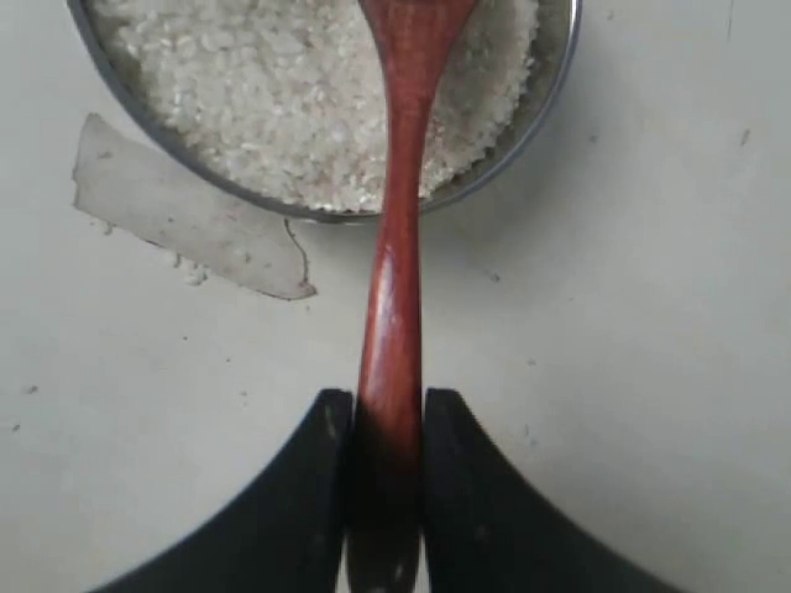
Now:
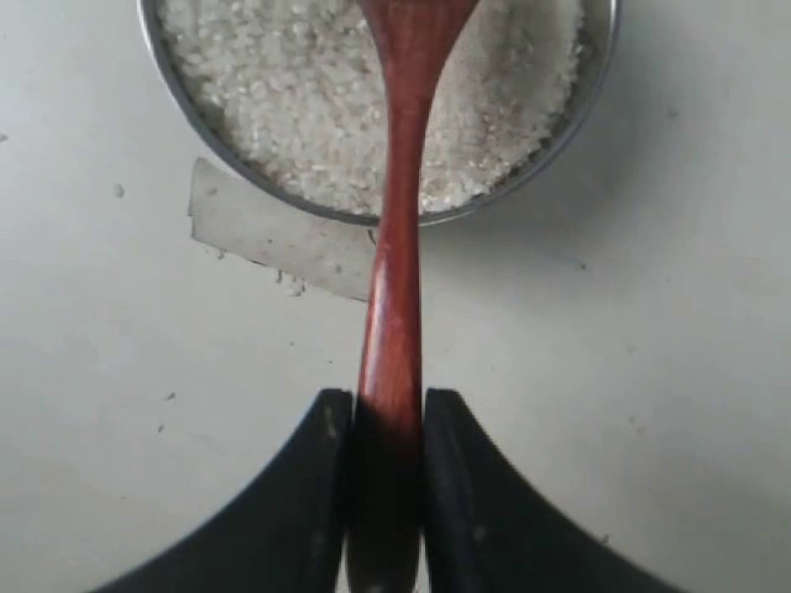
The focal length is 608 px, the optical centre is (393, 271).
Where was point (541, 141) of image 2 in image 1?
[486, 150]
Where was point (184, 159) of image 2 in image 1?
[76, 112]
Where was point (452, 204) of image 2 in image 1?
hidden
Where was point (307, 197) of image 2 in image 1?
[231, 177]
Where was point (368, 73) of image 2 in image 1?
[313, 48]
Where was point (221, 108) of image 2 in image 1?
[138, 60]
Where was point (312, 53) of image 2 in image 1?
[252, 14]
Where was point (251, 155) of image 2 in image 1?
[169, 120]
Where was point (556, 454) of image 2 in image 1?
hidden
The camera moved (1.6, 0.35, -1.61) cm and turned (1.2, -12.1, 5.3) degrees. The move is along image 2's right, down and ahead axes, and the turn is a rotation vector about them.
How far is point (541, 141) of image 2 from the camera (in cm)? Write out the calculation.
Same point in image 1: (486, 150)
Lens distortion: small
Without the rotation = (486, 150) rotated by (-1.2, 12.1, -5.3) degrees = (611, 142)
Shift in x = 611 - 541 = 70 px
Pixels from centre = 611 - 393 = 218 px
Depth = (focal length * move right - pixels from centre * move ahead) / shift = (608 * 1.6 - 218 * (-1.61)) / 70 = (972.8 - (-350.98)) / 70 = 1323.78 / 70 = 18.9 cm
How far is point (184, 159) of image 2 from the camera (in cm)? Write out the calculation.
Same point in image 1: (76, 112)
Lens distortion: small
Without the rotation = (76, 112) rotated by (-1.2, 12.1, -5.3) degrees = (215, 160)
Shift in x = 215 - 184 = 31 px
Pixels from centre = 215 - 393 = -178 px
Depth = (focal length * move right - pixels from centre * move ahead) / shift = (608 * 1.6 - (-178) * (-1.61)) / 31 = (972.8 - 286.58) / 31 = 686.22 / 31 = 22.1 cm
